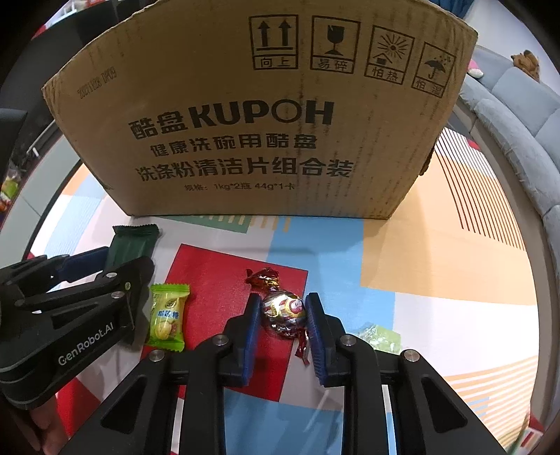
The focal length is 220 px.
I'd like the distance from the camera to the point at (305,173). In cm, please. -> 11.6 cm
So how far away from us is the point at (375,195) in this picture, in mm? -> 129 mm
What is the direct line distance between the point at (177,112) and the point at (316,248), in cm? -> 11.9 cm
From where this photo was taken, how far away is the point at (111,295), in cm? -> 7.2 cm
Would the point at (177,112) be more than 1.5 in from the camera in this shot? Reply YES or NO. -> YES
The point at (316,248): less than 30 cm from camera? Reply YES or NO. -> YES
